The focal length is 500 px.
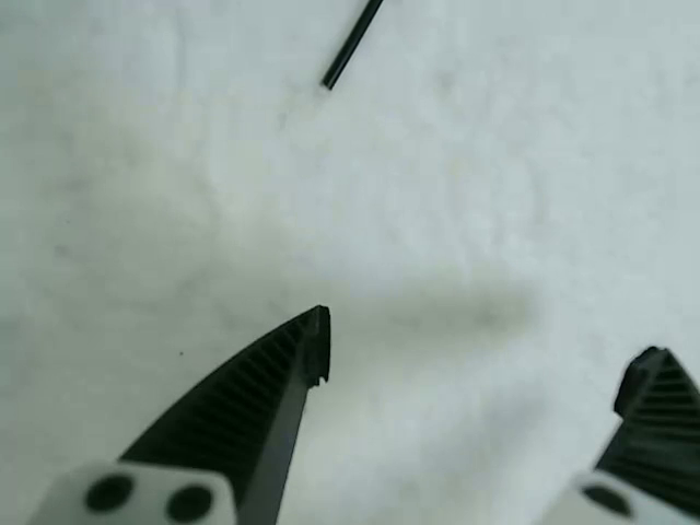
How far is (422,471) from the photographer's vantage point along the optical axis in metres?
0.144

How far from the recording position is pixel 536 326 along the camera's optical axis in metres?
0.143

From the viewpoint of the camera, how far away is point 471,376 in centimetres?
14.3

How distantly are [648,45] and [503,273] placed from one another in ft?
0.252

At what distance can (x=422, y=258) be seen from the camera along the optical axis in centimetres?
14.3

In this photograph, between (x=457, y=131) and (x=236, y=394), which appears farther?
(x=457, y=131)

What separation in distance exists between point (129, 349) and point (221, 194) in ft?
0.171

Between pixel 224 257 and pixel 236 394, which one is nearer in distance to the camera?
pixel 236 394

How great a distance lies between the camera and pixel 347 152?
14.2 centimetres

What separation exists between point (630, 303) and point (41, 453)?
0.176 m

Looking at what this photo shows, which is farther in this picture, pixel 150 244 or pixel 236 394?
pixel 150 244

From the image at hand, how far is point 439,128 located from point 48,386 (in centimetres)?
13.5

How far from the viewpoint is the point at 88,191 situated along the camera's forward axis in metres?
0.143

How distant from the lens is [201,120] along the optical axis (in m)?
0.143

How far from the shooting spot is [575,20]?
0.141m

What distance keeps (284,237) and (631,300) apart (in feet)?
0.331

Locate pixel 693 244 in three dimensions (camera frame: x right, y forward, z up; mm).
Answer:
(100, 142, 3)

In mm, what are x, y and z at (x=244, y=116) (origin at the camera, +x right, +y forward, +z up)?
(-28, 142, 40)

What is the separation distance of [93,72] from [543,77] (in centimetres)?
12.8

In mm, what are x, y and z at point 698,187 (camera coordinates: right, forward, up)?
(101, 142, 20)

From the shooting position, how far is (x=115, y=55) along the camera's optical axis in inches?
5.61
